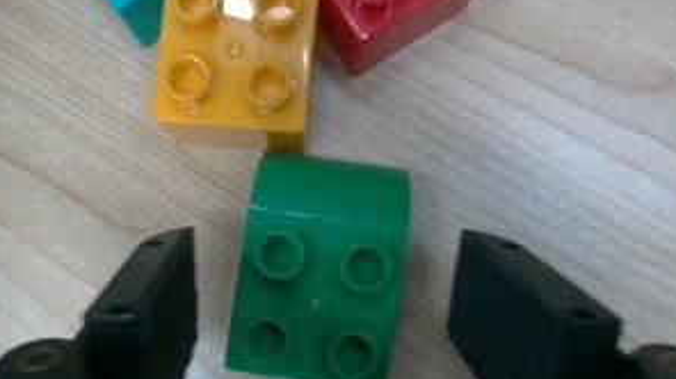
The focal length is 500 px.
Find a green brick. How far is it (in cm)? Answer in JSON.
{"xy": [327, 220], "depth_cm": 9.7}
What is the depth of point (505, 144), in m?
0.114
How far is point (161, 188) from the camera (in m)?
0.119
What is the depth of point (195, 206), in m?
0.118
